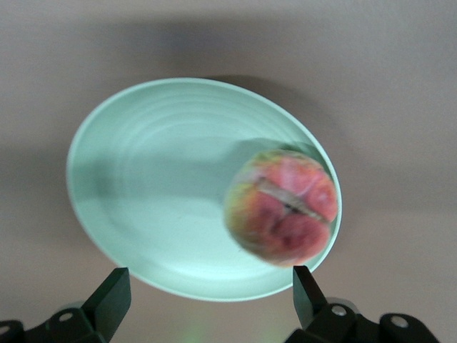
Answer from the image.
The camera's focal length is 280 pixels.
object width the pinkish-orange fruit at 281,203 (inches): 3.2
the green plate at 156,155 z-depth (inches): 9.1
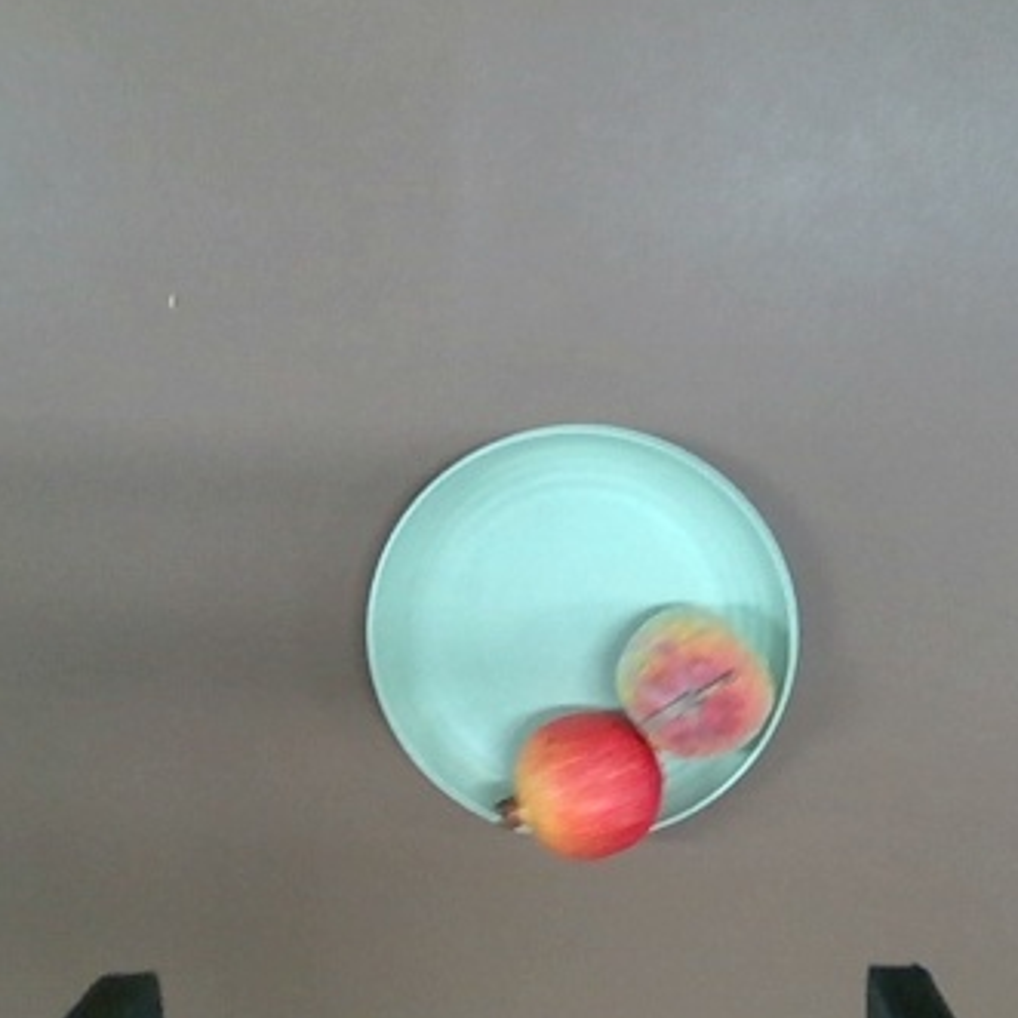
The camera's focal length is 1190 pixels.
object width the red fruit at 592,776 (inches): 3.0
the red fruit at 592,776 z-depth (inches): 23.8
